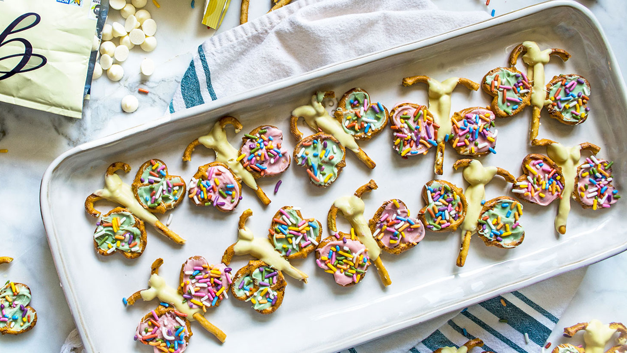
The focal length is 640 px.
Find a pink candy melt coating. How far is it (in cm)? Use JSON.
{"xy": [390, 230], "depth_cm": 50.5}
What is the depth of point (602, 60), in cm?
51.1
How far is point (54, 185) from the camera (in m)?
0.487
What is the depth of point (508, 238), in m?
0.510
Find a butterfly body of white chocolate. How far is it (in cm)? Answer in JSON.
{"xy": [569, 176], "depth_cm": 51.5}
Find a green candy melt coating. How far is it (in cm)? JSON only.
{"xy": [504, 220], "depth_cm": 50.9}
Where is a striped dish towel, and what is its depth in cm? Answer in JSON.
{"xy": [317, 34], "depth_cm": 51.7}
